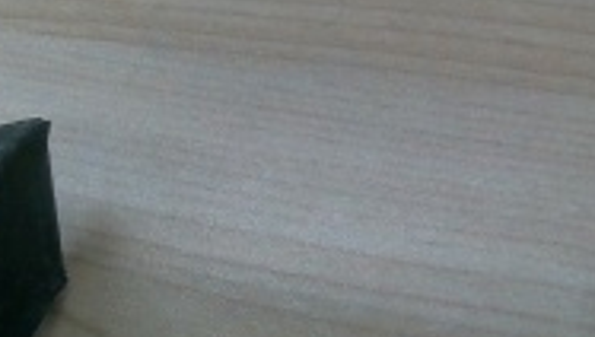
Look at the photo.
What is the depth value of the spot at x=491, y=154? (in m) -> Somewhere near 0.108 m.
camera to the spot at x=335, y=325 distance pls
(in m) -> The camera is 0.099 m from the spot at x=335, y=325.
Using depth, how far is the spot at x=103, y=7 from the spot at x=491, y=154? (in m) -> About 0.071 m apart.
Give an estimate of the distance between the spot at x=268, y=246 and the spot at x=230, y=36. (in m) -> Estimated: 0.037 m.
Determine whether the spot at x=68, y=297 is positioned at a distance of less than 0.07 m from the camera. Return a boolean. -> false
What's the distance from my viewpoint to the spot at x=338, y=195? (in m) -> I'd say 0.106 m.
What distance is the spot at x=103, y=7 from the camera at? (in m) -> The spot at x=103, y=7 sits about 0.121 m away.
